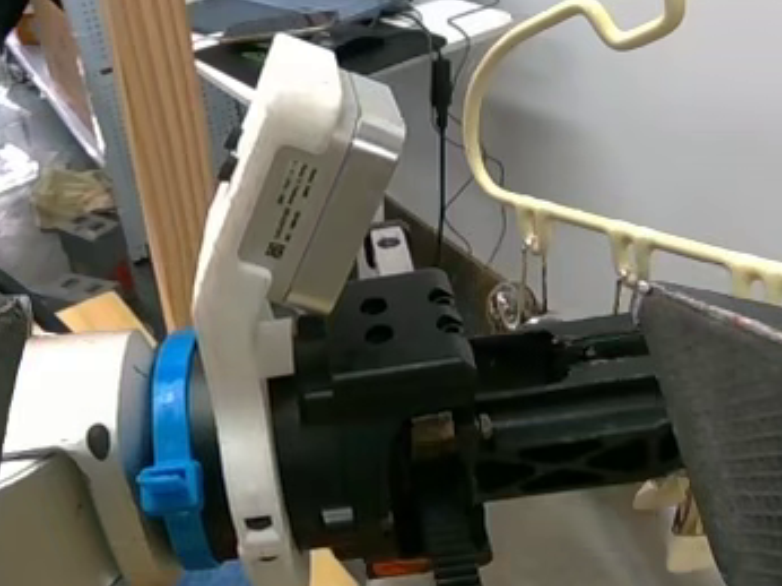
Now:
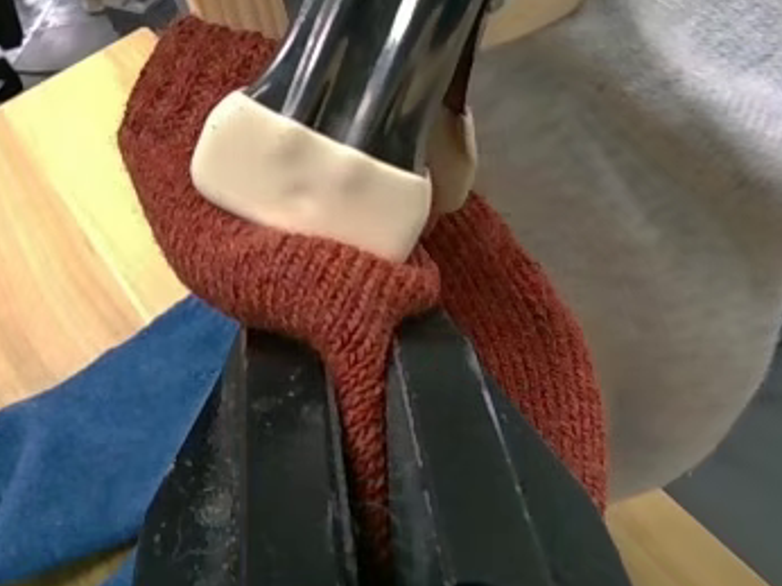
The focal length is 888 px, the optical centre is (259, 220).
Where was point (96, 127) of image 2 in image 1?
hidden
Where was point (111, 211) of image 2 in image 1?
hidden
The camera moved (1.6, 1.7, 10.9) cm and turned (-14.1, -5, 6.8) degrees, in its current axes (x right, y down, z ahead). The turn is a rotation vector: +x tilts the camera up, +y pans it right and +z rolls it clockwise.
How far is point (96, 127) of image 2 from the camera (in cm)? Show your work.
Same point in image 1: hidden, so can't triangulate
Estimated depth ~ 49.6 cm
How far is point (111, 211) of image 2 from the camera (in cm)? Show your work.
Same point in image 1: hidden, so can't triangulate
Estimated depth ~ 43.6 cm
